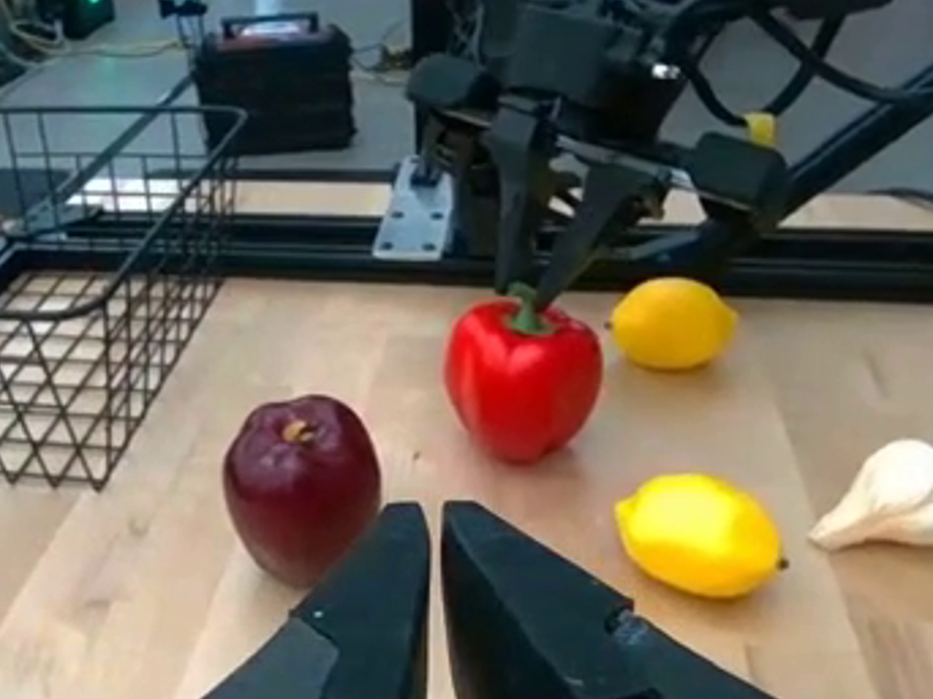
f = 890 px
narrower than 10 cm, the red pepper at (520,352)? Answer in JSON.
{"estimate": true}
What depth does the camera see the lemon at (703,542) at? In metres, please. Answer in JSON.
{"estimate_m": 0.37}
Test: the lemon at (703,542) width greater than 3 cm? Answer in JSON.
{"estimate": true}
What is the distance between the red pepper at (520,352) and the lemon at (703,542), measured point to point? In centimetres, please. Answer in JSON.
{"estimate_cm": 12}
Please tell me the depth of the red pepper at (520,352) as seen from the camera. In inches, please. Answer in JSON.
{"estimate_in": 17}
